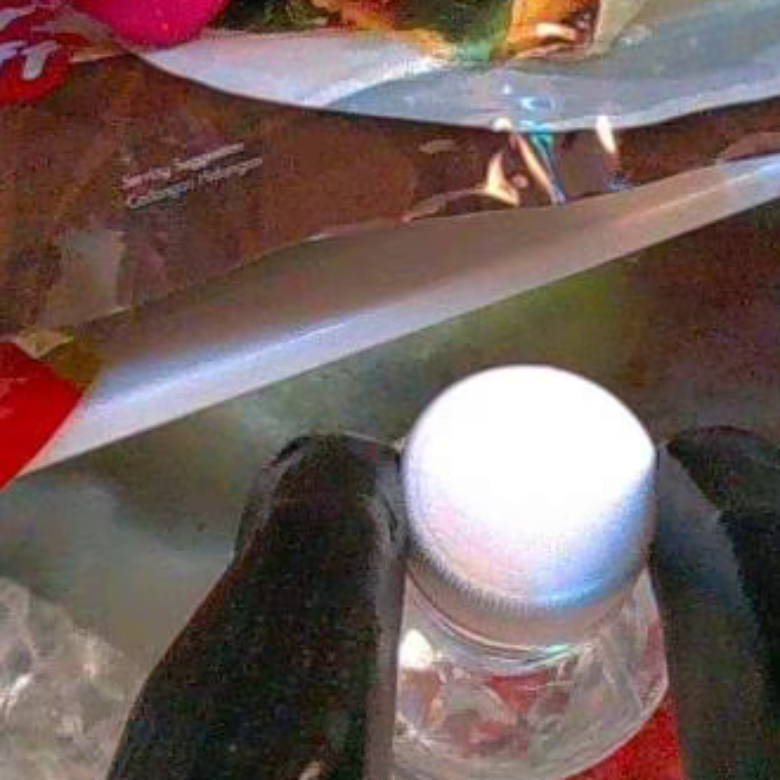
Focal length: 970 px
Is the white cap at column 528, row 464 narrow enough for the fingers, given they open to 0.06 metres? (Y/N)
Y
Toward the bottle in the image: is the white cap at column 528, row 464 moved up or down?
down
